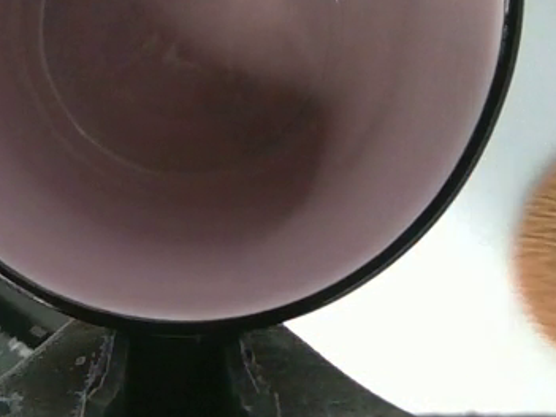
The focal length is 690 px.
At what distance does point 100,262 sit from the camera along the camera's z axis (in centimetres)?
10.3

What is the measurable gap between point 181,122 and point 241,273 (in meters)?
0.04

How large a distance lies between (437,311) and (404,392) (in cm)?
3.7

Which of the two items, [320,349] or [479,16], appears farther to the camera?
[320,349]

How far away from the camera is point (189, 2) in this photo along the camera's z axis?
0.13 m

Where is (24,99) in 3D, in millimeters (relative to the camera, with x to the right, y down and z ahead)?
(-44, -19, 115)

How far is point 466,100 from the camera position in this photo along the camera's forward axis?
0.10 m

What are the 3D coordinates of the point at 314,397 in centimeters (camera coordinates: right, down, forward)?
(0.4, 2.1, 7.9)

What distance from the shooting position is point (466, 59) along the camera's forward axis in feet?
0.32

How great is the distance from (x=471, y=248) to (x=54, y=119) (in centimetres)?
20.8

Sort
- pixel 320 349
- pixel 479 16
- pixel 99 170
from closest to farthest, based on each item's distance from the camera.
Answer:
pixel 479 16 < pixel 99 170 < pixel 320 349

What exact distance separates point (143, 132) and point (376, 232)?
56mm

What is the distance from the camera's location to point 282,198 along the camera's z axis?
0.12 meters

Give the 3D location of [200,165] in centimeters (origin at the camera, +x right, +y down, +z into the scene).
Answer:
(-1.6, -0.9, 13.5)

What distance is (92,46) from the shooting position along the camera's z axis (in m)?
0.13

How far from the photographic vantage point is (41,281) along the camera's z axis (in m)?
0.09

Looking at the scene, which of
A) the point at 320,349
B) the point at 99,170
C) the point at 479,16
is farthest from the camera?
the point at 320,349

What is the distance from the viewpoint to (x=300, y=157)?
128 mm

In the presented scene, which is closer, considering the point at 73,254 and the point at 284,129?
the point at 73,254

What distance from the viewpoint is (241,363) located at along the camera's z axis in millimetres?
91

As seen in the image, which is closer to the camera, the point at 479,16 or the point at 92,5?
the point at 479,16

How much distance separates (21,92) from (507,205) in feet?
0.73

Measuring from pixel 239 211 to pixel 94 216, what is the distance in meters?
0.03
